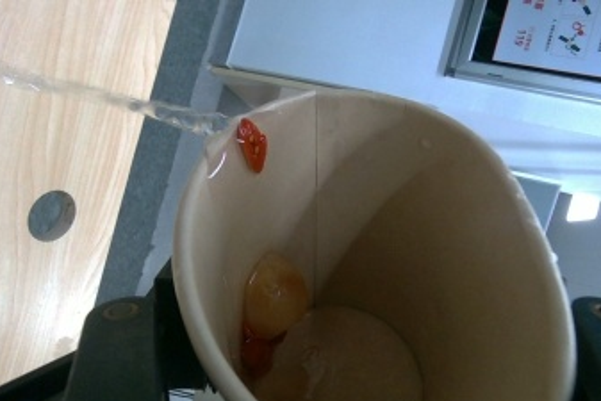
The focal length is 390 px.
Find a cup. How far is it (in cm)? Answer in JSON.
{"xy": [446, 232], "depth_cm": 10.2}
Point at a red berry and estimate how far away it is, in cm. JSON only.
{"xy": [252, 143], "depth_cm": 9.4}
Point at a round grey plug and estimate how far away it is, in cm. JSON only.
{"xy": [50, 214], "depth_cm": 35.7}
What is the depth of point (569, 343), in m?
0.061
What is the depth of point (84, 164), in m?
0.377
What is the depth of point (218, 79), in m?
1.641
